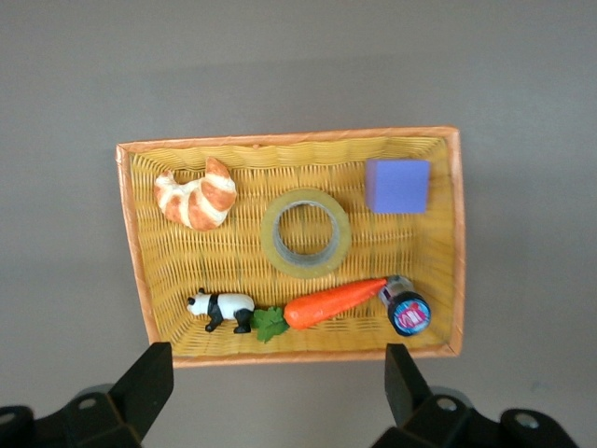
Input: Measure the width of the basket from the image. Tell me briefly.
Output: I'd put it at 278 mm.
Input: Measure the width of the tape from the image. Tell me briefly.
Output: I'd put it at 108 mm.
Input: Give the true size of the basket along its longest axis. Tell me briefly.
Output: It's 398 mm long.
